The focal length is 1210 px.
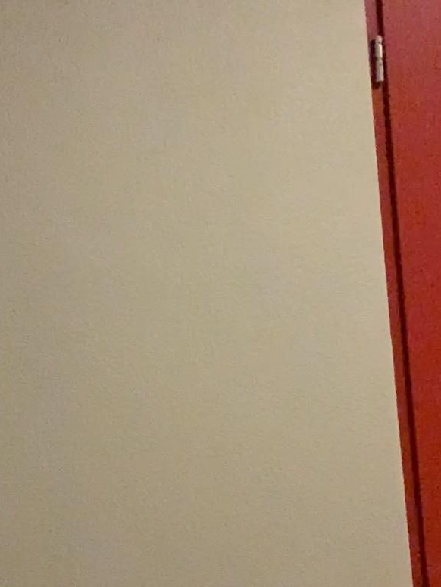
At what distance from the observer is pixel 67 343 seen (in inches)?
120

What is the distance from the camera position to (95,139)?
3.06m

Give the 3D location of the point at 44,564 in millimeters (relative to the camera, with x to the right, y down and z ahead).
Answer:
(-456, 701, 3064)

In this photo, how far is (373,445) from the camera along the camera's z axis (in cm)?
315

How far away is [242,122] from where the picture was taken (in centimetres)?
309

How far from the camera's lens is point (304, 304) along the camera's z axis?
10.2 ft

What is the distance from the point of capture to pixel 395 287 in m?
3.18

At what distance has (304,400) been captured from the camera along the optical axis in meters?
3.13

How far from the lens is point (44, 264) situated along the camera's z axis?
120 inches

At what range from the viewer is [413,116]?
3.18m

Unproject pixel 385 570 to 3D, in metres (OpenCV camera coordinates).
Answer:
(0.44, 0.74, 3.16)
